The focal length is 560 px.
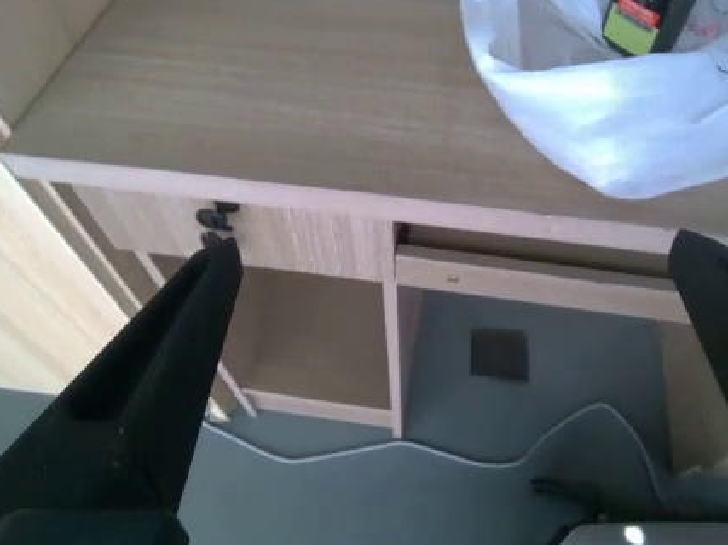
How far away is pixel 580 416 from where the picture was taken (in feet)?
3.37

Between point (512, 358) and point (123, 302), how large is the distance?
2.372 feet

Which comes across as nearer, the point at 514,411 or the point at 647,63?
the point at 647,63

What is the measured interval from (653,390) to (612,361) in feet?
0.29

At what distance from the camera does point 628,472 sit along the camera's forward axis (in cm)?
96.4

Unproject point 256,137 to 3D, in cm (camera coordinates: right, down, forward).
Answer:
(-8.5, -10.9, 46.6)

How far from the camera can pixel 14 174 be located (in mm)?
492

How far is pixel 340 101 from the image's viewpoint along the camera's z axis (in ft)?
1.59

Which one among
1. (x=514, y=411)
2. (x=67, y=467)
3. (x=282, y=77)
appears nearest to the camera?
(x=67, y=467)

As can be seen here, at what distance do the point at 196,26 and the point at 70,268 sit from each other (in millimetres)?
287

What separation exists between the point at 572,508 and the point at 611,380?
0.26 metres

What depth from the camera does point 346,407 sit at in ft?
3.15

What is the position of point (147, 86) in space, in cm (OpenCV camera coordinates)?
(-18.7, -16.2, 50.8)

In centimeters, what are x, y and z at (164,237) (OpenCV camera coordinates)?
(-18.9, -3.2, 55.7)

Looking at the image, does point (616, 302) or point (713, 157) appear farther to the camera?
point (616, 302)

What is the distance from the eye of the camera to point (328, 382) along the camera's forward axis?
38.25 inches

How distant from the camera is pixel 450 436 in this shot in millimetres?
1025

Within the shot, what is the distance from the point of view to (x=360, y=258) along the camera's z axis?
525mm

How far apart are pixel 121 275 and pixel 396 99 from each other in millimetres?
380

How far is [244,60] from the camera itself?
522 mm

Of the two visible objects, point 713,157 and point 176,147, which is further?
point 176,147

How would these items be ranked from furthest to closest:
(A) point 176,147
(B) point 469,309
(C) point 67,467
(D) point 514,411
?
(B) point 469,309 → (D) point 514,411 → (A) point 176,147 → (C) point 67,467

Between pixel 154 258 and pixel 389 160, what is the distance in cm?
32.6
